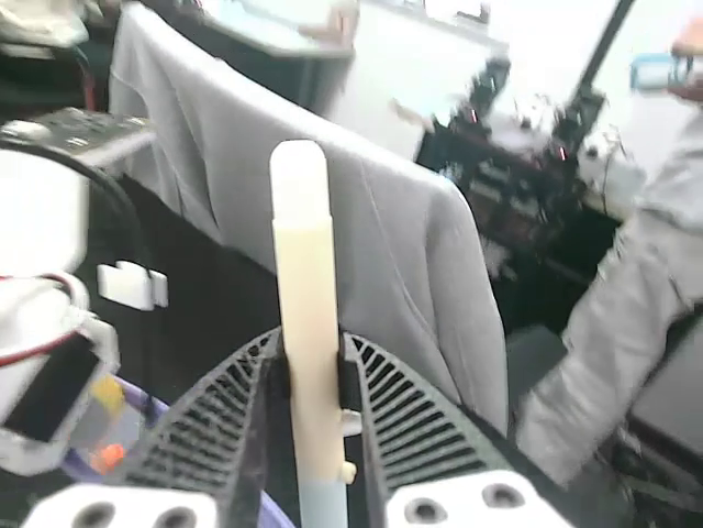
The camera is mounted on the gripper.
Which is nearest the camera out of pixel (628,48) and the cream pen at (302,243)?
the cream pen at (302,243)
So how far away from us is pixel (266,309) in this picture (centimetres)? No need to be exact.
roughly 54 cm
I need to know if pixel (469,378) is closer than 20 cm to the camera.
nope
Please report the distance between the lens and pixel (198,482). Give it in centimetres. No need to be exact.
roughly 8 cm
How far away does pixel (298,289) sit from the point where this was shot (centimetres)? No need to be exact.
roughly 12 cm
